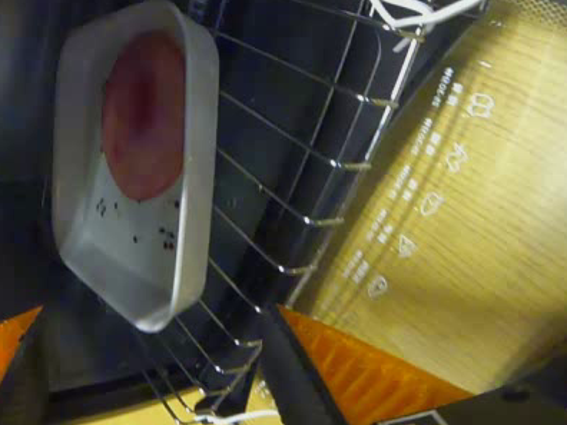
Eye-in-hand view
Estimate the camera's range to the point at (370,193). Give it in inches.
approx. 8.4 inches
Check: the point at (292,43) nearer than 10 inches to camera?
yep
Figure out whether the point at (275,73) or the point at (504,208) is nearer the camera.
the point at (504,208)
